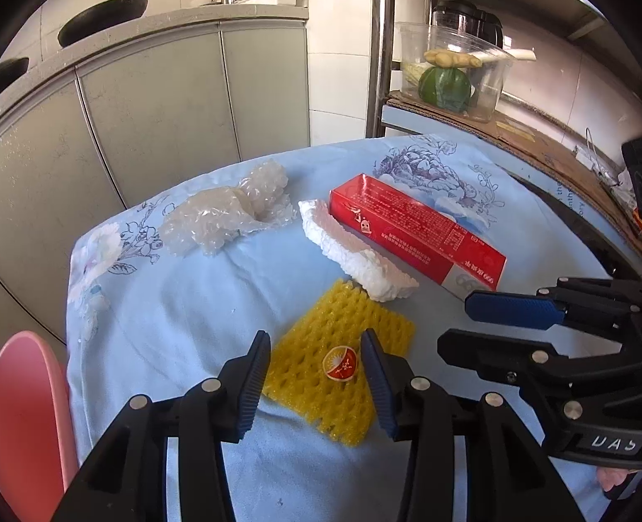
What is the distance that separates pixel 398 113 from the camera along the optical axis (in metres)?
0.38

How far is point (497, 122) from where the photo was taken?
38.3cm

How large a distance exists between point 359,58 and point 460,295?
87.8 centimetres

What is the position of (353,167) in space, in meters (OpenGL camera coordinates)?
(0.033, 0.095, -0.247)

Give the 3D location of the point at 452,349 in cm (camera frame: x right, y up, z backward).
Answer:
(5.9, -3.9, -9.9)

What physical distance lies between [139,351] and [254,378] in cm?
9.6

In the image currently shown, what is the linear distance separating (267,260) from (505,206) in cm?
26.3

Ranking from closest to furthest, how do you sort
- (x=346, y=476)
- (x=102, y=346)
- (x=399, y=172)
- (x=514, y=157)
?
1. (x=346, y=476)
2. (x=102, y=346)
3. (x=399, y=172)
4. (x=514, y=157)

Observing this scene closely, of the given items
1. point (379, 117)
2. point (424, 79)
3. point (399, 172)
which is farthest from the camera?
point (379, 117)

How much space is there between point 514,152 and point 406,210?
30.7cm

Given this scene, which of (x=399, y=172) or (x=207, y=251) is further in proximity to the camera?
(x=399, y=172)

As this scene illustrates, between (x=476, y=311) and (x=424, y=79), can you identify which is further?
(x=424, y=79)

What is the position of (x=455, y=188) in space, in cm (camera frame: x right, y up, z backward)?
(14.8, 8.1, -24.7)

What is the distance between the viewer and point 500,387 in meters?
0.11

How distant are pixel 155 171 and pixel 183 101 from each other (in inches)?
7.71

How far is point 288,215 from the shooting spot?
18.8 cm

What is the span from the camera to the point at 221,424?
0.197 feet

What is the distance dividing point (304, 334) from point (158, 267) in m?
0.13

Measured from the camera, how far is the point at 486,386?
0.11 m

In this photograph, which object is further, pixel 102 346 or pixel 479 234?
pixel 479 234

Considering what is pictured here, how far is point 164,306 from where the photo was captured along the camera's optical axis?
145 mm

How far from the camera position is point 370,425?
0.10 meters

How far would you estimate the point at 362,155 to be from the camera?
260 millimetres
